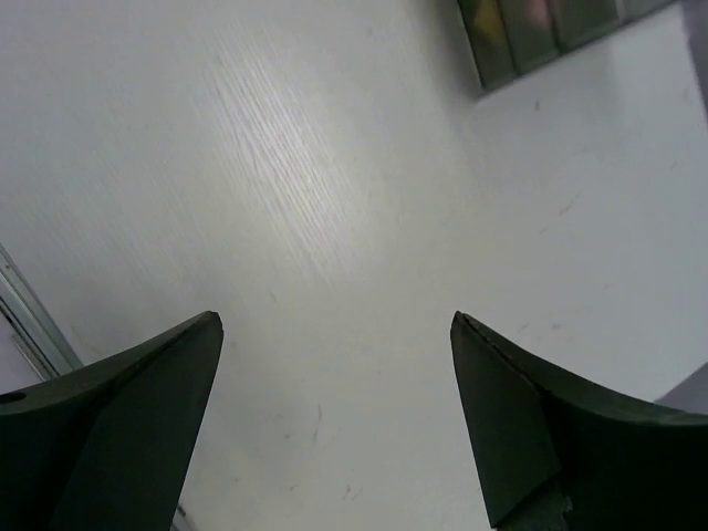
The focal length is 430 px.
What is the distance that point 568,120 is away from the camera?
0.45m

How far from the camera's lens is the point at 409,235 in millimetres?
411

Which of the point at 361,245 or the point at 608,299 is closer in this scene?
the point at 361,245

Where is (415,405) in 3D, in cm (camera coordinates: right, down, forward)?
(6.0, 13.2, 42.9)

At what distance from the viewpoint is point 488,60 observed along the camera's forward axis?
0.39 m

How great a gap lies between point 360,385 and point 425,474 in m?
0.12

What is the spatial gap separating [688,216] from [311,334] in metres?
0.47

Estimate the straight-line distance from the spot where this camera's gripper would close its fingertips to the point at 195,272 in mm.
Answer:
245

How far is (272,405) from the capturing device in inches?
15.28

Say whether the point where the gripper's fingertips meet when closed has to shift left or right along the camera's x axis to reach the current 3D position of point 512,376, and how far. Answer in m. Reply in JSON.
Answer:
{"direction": "right", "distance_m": 0.040}

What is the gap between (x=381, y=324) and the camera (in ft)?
1.35

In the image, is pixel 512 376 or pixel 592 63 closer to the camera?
pixel 512 376

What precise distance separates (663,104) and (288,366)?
50.4cm

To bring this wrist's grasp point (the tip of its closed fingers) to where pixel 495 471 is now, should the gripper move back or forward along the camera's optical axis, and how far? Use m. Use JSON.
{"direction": "back", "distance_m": 0.044}

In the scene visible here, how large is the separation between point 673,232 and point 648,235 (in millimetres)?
39

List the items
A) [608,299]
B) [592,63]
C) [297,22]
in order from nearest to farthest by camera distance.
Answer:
[297,22]
[592,63]
[608,299]

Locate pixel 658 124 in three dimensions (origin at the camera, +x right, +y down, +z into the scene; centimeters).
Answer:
(34.6, -16.8, 48.7)

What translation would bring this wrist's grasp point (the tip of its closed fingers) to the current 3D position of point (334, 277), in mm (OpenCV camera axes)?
(-12, -12, 244)

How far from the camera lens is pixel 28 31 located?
31.1cm

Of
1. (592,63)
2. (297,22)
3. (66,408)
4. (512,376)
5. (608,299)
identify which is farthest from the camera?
(608,299)

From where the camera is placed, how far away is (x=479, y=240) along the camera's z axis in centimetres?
43.3

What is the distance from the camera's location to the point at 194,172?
13.85 inches

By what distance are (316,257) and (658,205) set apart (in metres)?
0.41

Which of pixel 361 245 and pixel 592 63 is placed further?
pixel 592 63

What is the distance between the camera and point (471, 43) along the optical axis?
405 mm

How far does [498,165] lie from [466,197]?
48 millimetres

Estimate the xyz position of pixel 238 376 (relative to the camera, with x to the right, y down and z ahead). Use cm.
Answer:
(-10.1, 9.1, 37.7)
